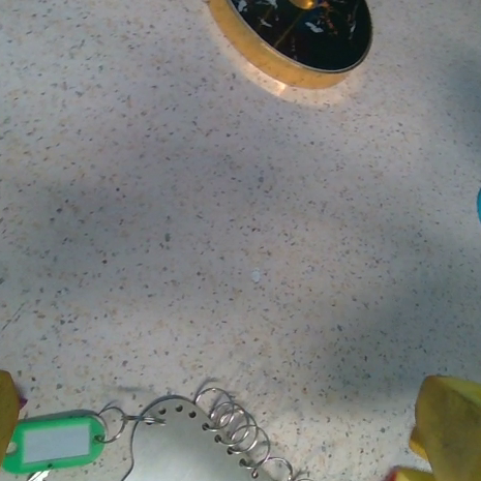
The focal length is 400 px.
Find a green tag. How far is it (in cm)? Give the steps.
Position in the image: (52, 444)
Edges: (51, 419), (54, 469)
Size in pixels = sqrt((54 - 51)^2 + (469 - 419)^2) = 50 px
Real size: about 2.3 cm
Distance from the camera = focal length * real size / size in pixels = 400 * 2.3 / 50 = 18.4 cm
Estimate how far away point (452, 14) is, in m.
0.458
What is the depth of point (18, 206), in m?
0.219
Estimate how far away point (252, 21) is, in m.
0.299
